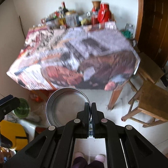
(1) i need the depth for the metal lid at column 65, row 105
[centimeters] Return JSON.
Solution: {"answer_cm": 13.7}
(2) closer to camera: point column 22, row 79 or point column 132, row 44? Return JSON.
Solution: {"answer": "point column 22, row 79"}
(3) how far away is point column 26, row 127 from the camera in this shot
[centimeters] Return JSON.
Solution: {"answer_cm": 42.2}
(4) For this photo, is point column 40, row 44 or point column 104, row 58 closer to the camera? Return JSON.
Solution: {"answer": "point column 104, row 58"}
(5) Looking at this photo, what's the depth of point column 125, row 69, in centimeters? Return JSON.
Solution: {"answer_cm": 26.9}
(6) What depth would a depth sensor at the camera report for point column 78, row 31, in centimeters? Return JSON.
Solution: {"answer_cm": 48.3}
